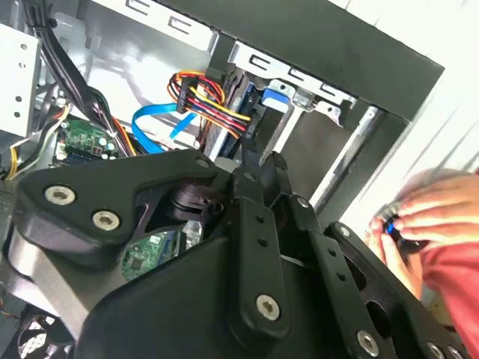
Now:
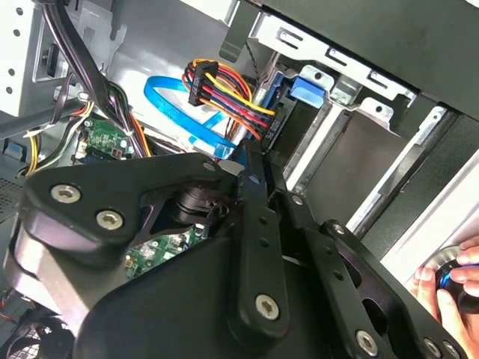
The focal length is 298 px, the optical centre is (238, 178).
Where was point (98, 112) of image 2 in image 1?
[74, 114]
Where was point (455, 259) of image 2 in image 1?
[396, 213]
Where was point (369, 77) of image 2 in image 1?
[321, 88]
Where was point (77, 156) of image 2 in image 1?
[59, 157]
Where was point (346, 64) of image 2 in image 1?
[303, 80]
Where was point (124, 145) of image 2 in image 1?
[104, 143]
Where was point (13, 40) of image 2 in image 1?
[18, 72]
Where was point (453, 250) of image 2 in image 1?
[395, 206]
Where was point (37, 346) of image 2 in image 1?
[41, 335]
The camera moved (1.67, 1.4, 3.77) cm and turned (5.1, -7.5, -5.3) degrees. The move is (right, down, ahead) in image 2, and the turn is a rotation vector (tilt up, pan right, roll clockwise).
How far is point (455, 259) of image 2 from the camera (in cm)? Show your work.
In image 1: (396, 213)
Lens distortion: small
With the camera's turn undone = (396, 213) rotated by (-5.1, 7.5, 5.3) degrees = (448, 262)
Parallax in x = 448 - 455 = -7 px, too small to triangulate
Depth by eye ≈ 35.1 cm
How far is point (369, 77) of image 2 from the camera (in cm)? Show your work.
In image 1: (321, 88)
Lens distortion: small
With the camera's turn undone = (321, 88) rotated by (-5.1, 7.5, 5.3) degrees = (370, 123)
Parallax in y = 123 - 77 = 46 px
Pixels from centre = 123 - 178 = -55 px
Depth = (focal length × move down - pixels from centre × move ahead) / parallax = (298 × 1.4 - (-55) × 3.77) / 46 = (417.2 - (-207.35)) / 46 = 624.55 / 46 = 13.6 cm
